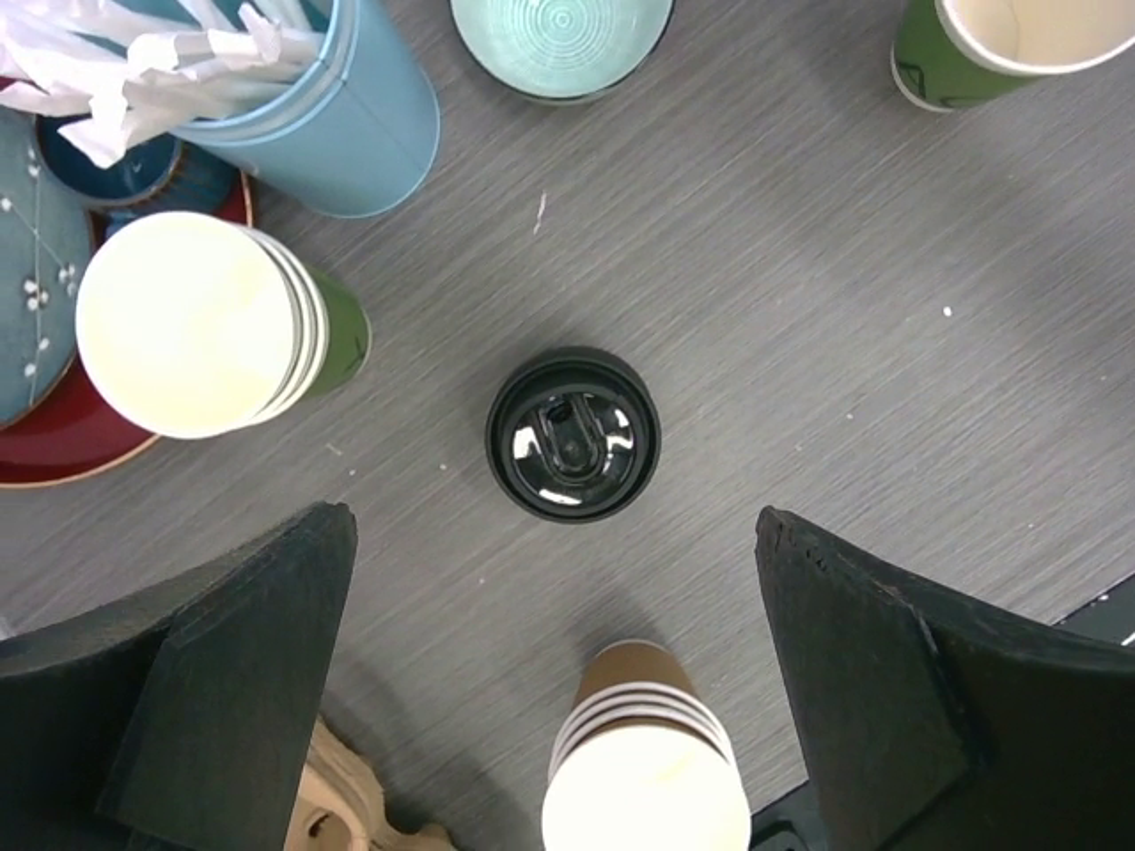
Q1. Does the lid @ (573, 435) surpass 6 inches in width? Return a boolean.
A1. False

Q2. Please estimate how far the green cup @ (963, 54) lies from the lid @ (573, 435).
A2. ~9.1 inches.

